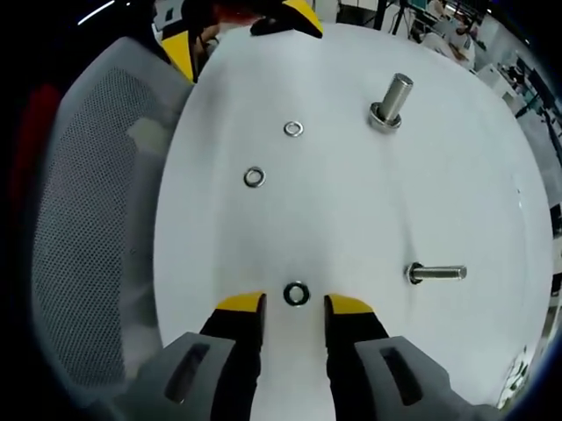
Q1. Measure the width of the washer at (296,294) from the image.
A1. 1.9cm

Q2. Checking: how far is the washer at (296,294) from my camera right now?
A2. 12.8cm

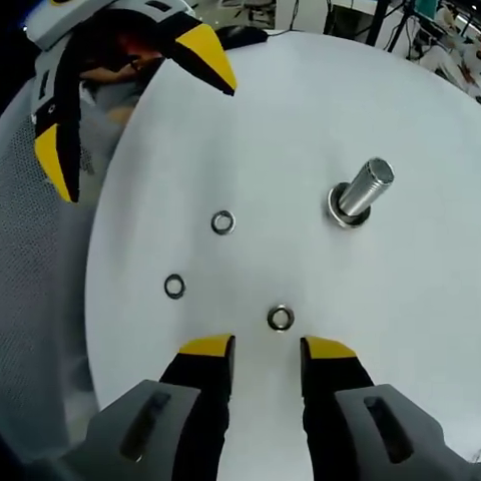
Q3. Measure the width of the small silver metal washer at (279,318) from the image.
A3. 1.9cm

Q4. Checking: how far is the white table at (331,90) from my camera right now?
A4. 19.7cm

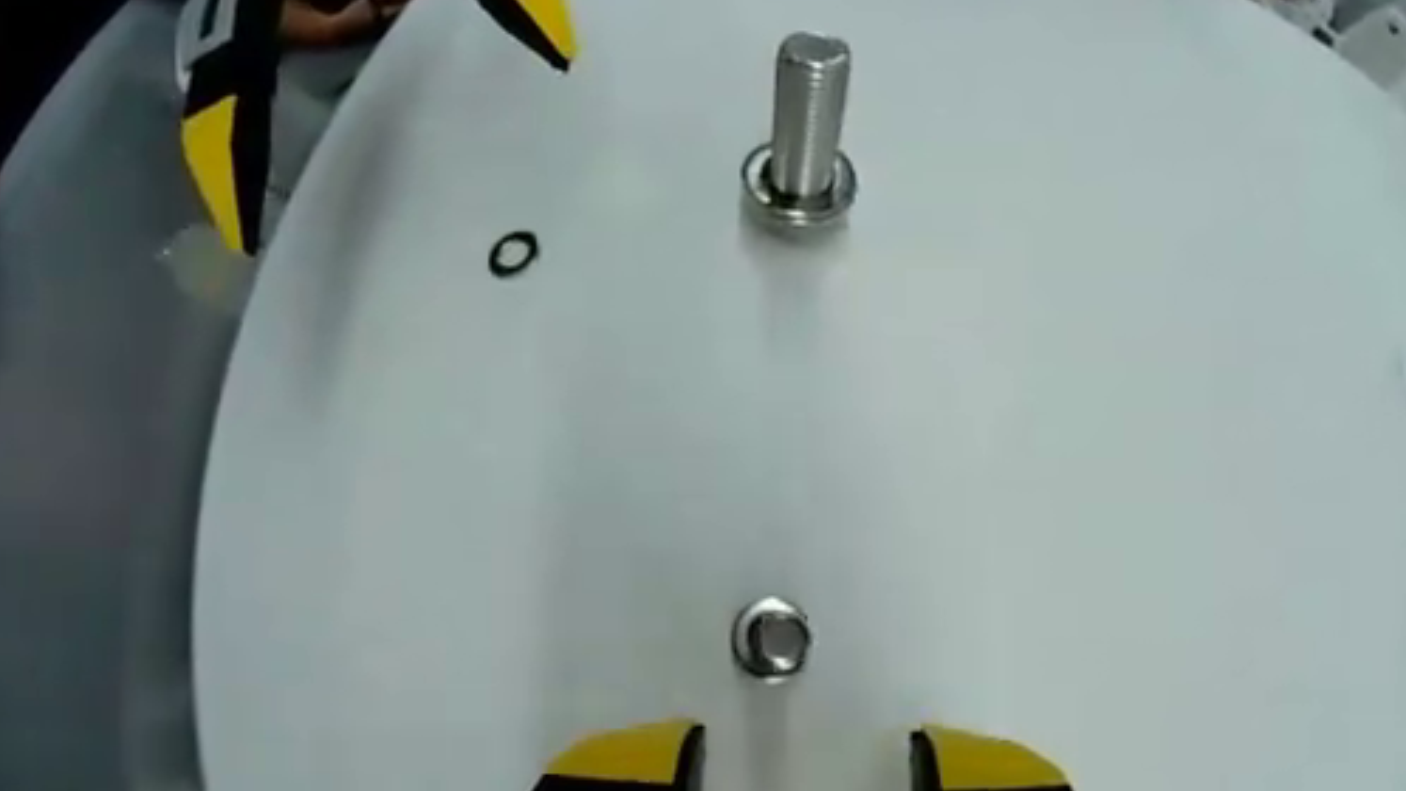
Q5. Measure the width of the small bolt at (772,637) from the image.
A5. 2.0cm

Q6. Checking: how far is the large bolt at (808,128) from my camera right now?
A6. 14.3cm

